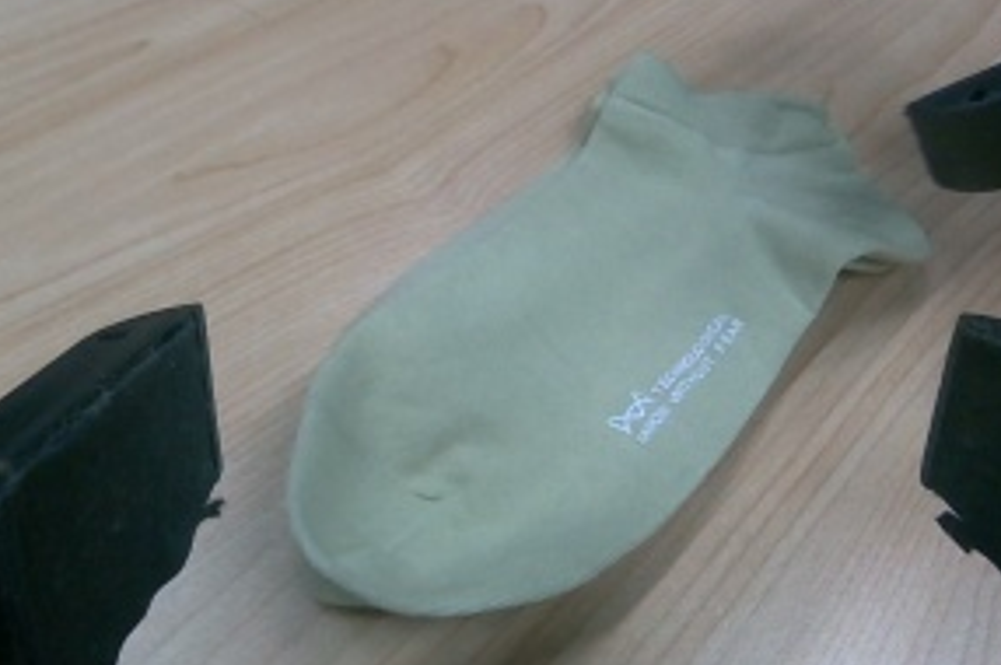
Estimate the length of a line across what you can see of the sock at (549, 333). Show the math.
Physical span ≈ 8.5 cm
Edge pixels: (459, 236), (695, 489)
Span in pixels = √((695 − 459)² + (489 − 236)²) = 346 px
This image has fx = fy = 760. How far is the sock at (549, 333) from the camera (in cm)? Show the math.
Depth = focal length × physical span ÷ span in pixels = 760 × 8.5 ÷ 346 = 18.7 cm
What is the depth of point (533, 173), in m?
0.223
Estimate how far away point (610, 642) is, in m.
0.149
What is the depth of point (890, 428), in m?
0.184
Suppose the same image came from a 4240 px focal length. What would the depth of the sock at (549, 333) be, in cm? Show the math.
Depth = focal length × physical span ÷ span in pixels = 4240 × 8.5 ÷ 346 = 104.2 cm
